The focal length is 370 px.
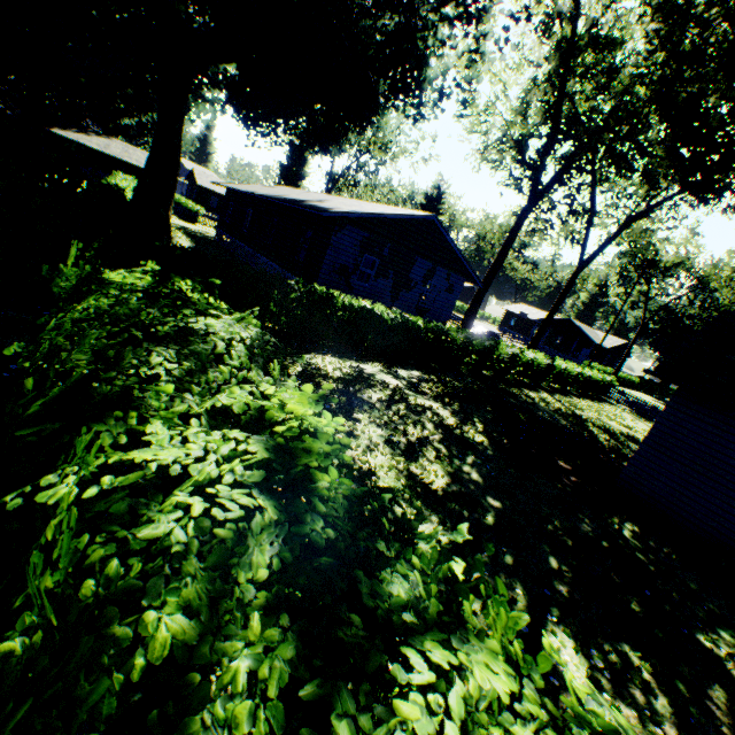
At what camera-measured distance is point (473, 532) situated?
5.88 m

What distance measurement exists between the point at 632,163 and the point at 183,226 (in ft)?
117

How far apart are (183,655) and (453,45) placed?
20683 mm

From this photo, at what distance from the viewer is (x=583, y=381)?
2788 cm

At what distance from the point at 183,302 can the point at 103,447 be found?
2.71 m

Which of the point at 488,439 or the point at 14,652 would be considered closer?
the point at 14,652

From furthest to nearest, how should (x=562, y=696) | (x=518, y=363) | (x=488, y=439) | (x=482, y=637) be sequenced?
(x=518, y=363) → (x=488, y=439) → (x=482, y=637) → (x=562, y=696)

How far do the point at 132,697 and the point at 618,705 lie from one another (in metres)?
4.59

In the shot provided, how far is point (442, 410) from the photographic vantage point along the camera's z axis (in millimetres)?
11141

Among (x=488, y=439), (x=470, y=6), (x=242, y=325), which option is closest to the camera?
(x=242, y=325)

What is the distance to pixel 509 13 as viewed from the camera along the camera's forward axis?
15.1 metres

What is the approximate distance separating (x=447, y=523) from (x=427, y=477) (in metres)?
1.22

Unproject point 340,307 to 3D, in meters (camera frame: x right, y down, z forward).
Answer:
(-1.05, -2.34, 14.23)

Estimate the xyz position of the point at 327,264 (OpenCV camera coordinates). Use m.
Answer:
(-1.94, -5.03, 18.00)

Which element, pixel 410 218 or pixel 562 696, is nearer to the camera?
pixel 562 696

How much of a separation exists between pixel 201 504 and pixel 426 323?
15135 millimetres

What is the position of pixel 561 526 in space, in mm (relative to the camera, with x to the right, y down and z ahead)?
(3762, 3092, 7145)

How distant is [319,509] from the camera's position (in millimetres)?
1534

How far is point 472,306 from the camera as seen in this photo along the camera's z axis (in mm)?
25469

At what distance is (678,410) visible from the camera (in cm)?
952

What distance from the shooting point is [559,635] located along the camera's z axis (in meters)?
4.52

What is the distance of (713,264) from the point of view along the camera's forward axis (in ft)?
140

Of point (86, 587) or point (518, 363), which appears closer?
point (86, 587)
